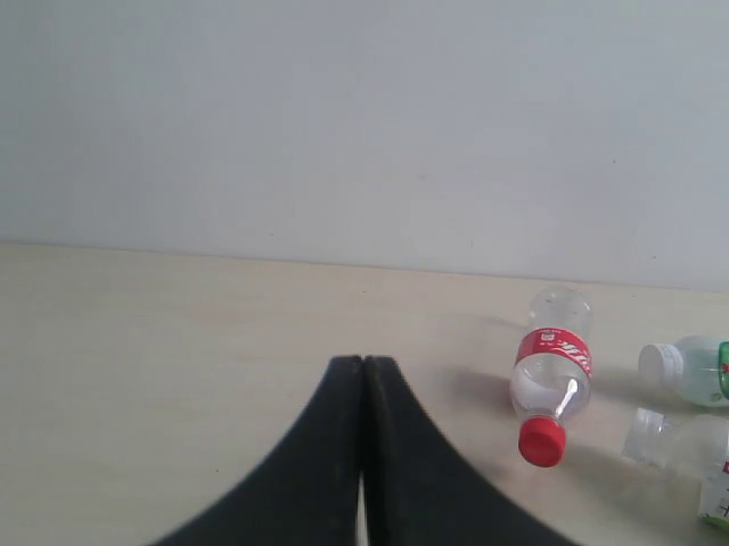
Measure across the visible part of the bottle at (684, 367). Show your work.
Physical span ≈ 5.3 cm
Opposite edges: (684, 338), (684, 398)
Apparent span = 398 - 338 = 60 px
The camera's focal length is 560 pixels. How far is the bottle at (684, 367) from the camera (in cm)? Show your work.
Distance from the camera = focal length · physical span / apparent span = 560 · 5.3 / 60 = 49.5 cm
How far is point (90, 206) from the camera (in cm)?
66.6
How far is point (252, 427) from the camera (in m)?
0.427
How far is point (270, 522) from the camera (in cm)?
6.2
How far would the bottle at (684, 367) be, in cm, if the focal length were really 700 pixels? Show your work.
Distance from the camera = focal length · physical span / apparent span = 700 · 5.3 / 60 = 61.8 cm
